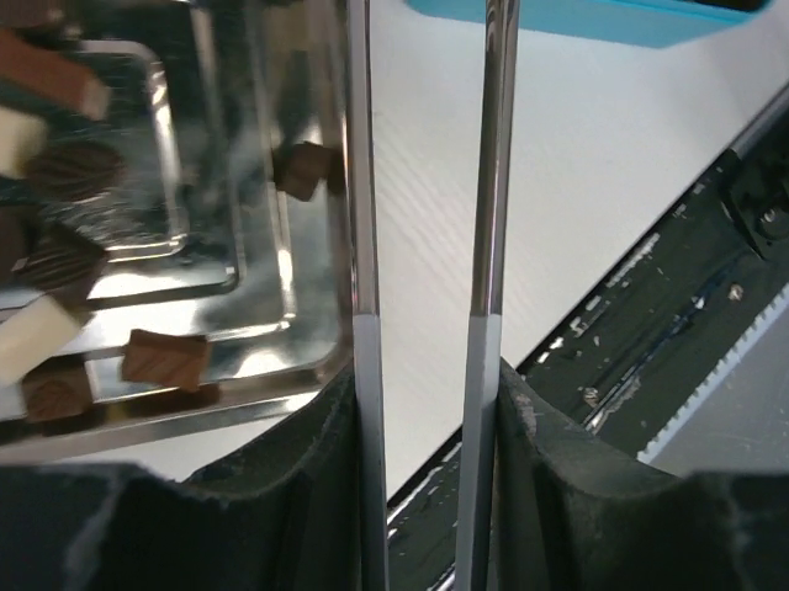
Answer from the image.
[request] How much is the width of the chocolate near (167, 360)? I need it in centimetres.
[reply] Just about 2.2 centimetres.
[request] Tell me the distance between the camera and the chocolate near (167, 360). I need it in centimetres.
[reply] The camera is 23.5 centimetres from the chocolate near (167, 360).
[request] Compute the norm of the vector from the teal box near (654, 24) to the tray near (232, 255). I need it in centimetres.
[reply] ~23.7 centimetres
